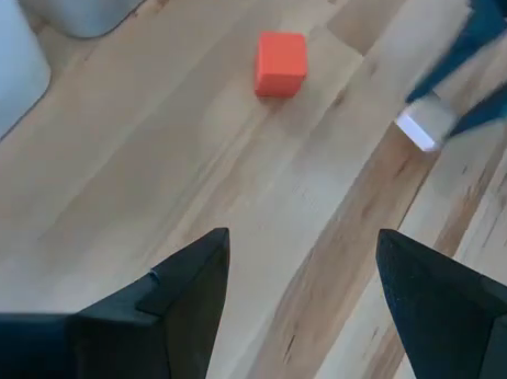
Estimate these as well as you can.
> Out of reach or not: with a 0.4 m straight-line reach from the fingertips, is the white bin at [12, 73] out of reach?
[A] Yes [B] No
[B]
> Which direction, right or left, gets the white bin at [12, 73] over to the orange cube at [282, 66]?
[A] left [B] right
[B]
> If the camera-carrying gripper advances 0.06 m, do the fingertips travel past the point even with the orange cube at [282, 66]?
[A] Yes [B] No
[B]
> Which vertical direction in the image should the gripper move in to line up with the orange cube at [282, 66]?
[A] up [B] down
[A]
